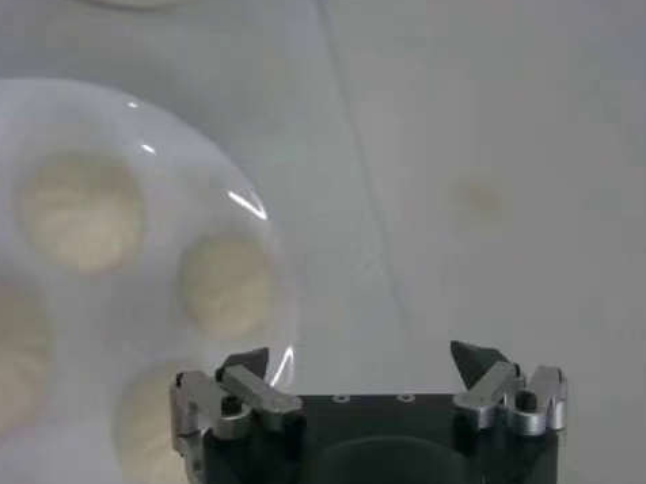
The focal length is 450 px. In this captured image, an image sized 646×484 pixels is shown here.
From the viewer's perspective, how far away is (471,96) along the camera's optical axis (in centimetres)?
52.0

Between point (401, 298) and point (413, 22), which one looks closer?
point (413, 22)

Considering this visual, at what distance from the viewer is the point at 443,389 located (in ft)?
1.935

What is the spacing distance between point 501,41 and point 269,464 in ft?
1.665

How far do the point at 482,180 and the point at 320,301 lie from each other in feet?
0.777

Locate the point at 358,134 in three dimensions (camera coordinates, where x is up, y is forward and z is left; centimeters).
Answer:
(14.6, 61.6, -5.0)

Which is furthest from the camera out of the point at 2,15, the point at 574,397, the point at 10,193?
the point at 574,397

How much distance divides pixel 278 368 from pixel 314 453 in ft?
0.943

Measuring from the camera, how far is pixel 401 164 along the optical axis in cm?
58.6

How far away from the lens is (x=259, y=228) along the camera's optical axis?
430 millimetres

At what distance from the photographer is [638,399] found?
0.450m

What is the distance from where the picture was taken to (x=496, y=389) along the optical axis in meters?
0.160

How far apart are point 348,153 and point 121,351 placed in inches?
15.96

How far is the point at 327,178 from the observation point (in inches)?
22.78

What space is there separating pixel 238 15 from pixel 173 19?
102mm

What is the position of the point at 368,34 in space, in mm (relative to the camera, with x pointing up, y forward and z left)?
(272, 589, -60)

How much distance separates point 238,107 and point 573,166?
0.362m

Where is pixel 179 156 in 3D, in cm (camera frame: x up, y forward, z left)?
(7.2, 38.4, 12.0)

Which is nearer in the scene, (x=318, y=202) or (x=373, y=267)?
(x=318, y=202)

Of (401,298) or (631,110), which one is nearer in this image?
(631,110)

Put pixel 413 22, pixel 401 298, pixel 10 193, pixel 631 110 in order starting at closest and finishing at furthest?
1. pixel 10 193
2. pixel 631 110
3. pixel 413 22
4. pixel 401 298

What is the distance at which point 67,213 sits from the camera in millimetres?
315

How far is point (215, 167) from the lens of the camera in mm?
404
